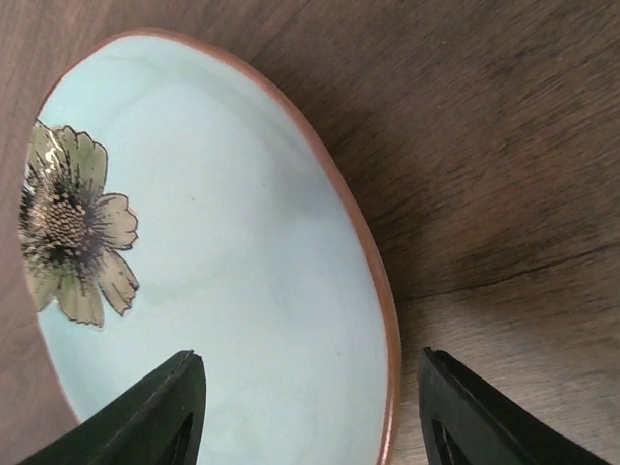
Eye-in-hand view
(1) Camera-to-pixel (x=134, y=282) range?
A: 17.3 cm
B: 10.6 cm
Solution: A
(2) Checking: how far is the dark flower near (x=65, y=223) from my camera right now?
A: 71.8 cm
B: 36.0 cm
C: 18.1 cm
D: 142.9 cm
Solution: C
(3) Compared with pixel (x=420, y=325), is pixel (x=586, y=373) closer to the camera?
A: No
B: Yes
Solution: B
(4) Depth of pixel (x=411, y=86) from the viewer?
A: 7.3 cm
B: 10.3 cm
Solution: B
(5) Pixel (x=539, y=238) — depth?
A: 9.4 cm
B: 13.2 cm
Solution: A
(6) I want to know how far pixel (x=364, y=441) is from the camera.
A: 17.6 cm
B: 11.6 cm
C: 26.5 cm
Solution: B
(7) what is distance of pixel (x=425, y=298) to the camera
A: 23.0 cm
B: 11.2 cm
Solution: B
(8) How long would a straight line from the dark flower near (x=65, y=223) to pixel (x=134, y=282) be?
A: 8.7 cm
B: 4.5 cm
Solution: B
